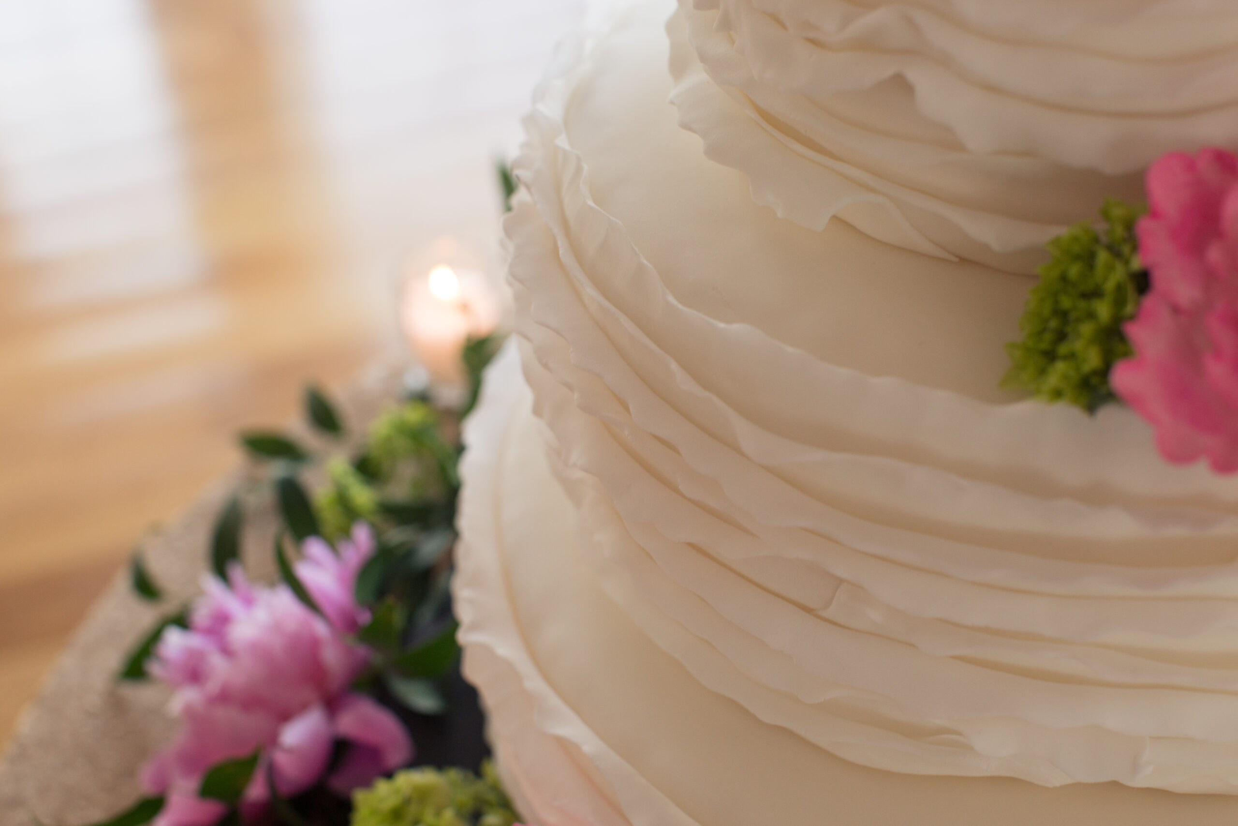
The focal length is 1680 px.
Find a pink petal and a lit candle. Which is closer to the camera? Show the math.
Pink petal: pixel (302, 751), depth ≈ 61.3 cm
Lit candle: pixel (447, 322), depth ≈ 84.4 cm
Compare the depths: 61.3 < 84.4
Answer: pink petal
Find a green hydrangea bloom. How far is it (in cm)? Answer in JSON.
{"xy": [1080, 312], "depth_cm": 39.6}
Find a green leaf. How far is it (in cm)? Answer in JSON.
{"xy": [227, 537], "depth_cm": 73.7}
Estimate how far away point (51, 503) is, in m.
0.98
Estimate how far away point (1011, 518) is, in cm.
40.9
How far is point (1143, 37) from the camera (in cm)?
39.7
